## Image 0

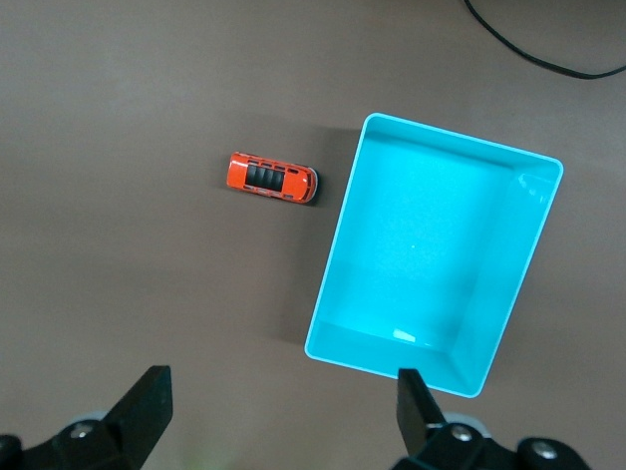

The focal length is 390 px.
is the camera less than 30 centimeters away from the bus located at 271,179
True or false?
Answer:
False.
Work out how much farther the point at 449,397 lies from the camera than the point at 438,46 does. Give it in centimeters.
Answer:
9.0 centimeters.
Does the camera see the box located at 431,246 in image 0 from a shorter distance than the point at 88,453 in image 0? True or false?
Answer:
False.
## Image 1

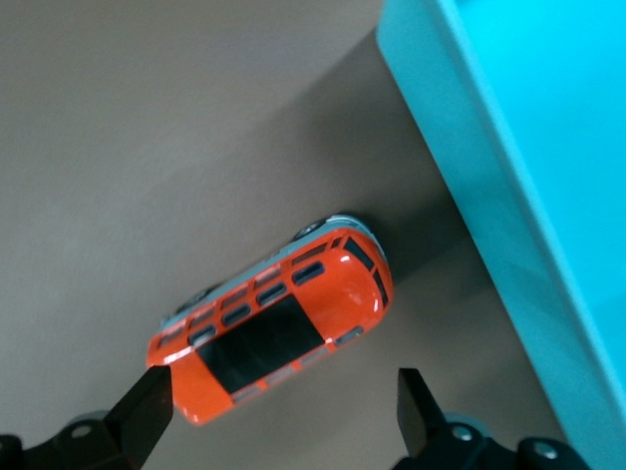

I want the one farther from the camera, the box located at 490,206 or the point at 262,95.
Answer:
The point at 262,95.
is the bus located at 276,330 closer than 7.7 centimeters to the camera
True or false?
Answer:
False.
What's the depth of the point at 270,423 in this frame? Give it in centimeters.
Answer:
23.6 centimeters.
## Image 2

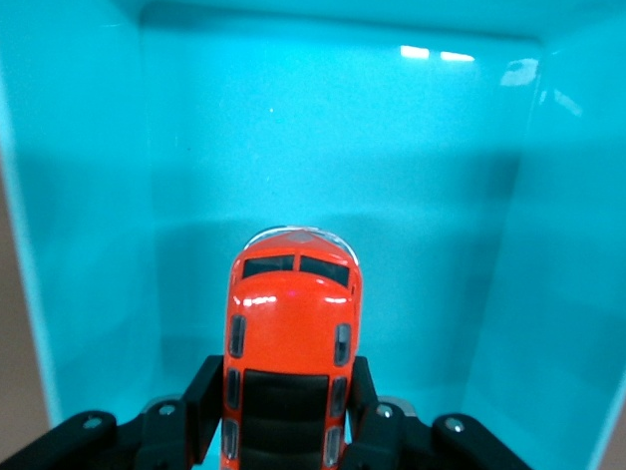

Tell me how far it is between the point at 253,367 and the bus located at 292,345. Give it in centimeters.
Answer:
1.5 centimeters.
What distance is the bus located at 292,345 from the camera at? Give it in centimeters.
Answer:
12.6 centimeters.
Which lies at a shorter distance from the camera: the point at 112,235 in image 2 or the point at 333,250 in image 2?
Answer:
The point at 333,250 in image 2.
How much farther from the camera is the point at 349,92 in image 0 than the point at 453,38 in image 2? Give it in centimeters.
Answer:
33.0 centimeters.
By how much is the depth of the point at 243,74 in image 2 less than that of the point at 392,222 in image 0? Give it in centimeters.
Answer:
36.0 centimeters.
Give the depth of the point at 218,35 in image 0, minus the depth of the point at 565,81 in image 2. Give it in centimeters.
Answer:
33.5 centimeters.
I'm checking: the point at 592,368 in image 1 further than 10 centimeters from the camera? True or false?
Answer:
True.
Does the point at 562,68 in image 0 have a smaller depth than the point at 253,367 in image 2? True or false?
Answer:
False.
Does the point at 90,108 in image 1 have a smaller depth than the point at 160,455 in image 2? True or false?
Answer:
False.
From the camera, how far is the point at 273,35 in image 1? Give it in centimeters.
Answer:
19.3 centimeters.
